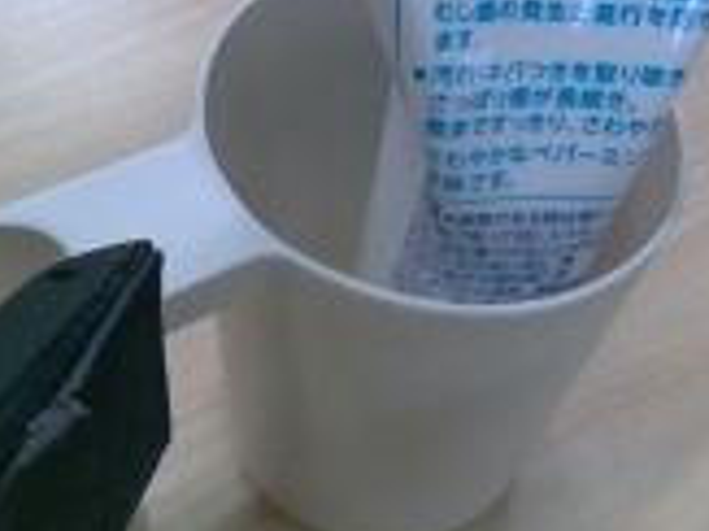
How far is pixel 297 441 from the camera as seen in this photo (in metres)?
0.168

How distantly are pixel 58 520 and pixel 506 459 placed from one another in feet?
0.379

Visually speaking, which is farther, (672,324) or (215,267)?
(672,324)

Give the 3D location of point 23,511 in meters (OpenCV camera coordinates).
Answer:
(-0.023, 0.018, 0.070)

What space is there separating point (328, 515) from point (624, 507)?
6.9 cm

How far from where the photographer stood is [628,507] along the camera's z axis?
21.0 centimetres

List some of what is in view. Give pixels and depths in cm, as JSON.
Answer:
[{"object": "white cup", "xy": [437, 367], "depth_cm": 13.2}]

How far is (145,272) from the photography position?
0.303ft

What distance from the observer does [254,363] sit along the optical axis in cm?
15.4

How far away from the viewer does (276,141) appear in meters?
0.170

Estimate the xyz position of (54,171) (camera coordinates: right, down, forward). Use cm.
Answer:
(-7.8, -2.5, 25.2)

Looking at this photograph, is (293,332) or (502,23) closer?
(502,23)

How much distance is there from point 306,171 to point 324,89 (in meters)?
0.018

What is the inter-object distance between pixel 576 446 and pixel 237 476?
7.7 cm

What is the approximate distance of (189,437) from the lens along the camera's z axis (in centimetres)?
21.2

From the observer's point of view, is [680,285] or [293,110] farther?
[680,285]

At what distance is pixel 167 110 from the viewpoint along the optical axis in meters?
0.268

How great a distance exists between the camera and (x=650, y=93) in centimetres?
11.0
